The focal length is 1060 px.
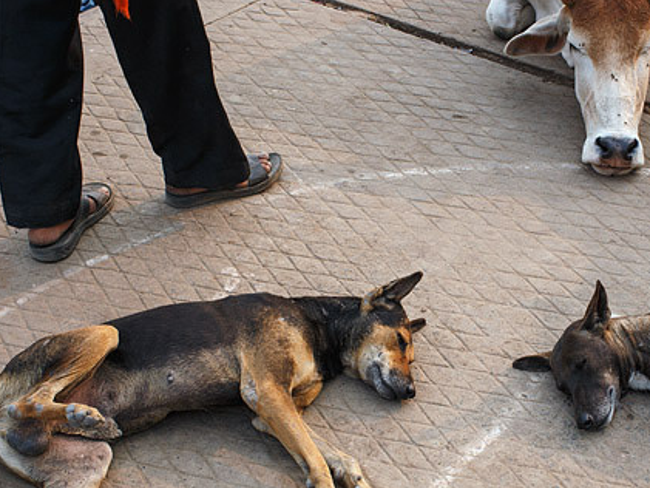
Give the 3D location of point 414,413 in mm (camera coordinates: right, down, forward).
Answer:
(320, 605, 3752)

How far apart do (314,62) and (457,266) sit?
80.5 inches

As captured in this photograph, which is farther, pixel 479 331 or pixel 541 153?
pixel 541 153

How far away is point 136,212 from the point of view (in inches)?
191

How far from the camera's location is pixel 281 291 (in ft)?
14.1

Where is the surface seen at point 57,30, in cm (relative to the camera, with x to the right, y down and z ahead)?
(-104, -84, 431)

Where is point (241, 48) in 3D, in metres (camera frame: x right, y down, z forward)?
(-0.47, -1.12, 6.17)

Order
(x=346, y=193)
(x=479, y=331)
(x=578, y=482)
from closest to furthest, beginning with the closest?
1. (x=578, y=482)
2. (x=479, y=331)
3. (x=346, y=193)

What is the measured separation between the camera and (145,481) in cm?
349

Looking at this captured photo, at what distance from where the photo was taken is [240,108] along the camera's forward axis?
564cm

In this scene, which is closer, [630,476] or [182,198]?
[630,476]

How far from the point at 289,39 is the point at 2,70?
7.61 feet

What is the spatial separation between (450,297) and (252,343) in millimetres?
970

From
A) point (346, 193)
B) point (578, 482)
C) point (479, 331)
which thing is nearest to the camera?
point (578, 482)

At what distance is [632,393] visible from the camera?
3.77 metres

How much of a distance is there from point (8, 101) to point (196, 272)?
3.23ft

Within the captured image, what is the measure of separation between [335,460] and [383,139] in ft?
7.52

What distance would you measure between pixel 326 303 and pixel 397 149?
4.98ft

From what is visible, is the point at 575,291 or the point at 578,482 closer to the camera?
the point at 578,482

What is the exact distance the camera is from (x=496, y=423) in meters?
3.68

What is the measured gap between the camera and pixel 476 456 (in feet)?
11.6

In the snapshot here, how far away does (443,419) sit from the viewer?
3.71 meters

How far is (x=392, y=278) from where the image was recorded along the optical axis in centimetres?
438
